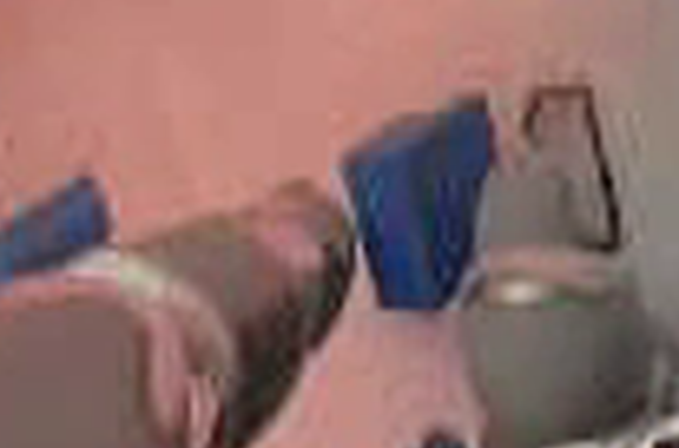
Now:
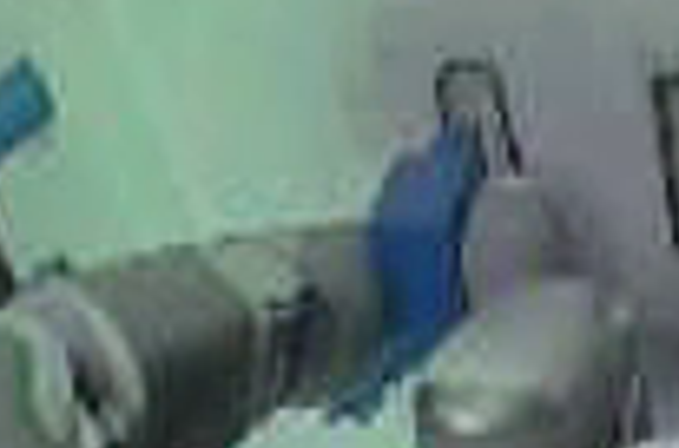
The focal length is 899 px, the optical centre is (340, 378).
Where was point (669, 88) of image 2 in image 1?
out of view
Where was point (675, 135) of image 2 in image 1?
out of view
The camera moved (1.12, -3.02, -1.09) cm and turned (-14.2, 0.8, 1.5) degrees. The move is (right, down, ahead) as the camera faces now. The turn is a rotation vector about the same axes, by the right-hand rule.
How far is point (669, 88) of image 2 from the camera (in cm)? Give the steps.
In image 1: out of view, so can't triangulate
Estimated depth ≈ 11.0 cm
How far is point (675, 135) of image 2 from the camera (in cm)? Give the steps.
In image 1: out of view, so can't triangulate
Estimated depth ≈ 11.4 cm
